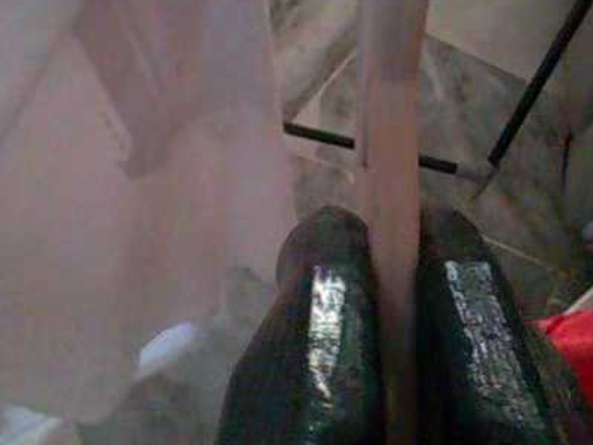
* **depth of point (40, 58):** 223 mm
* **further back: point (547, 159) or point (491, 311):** point (547, 159)
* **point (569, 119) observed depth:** 855 mm
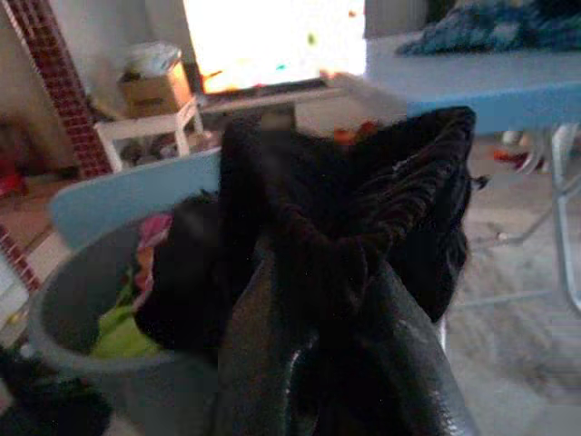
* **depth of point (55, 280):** 486 mm
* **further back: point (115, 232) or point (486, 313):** point (486, 313)
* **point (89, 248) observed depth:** 546 mm
